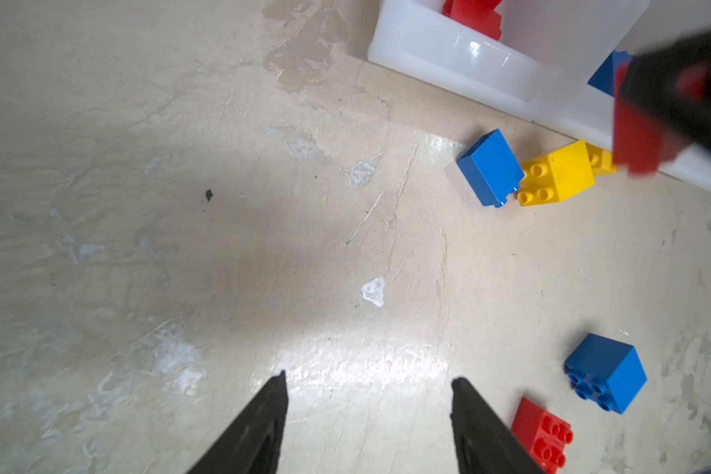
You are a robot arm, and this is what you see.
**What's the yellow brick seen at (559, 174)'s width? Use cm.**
3.2

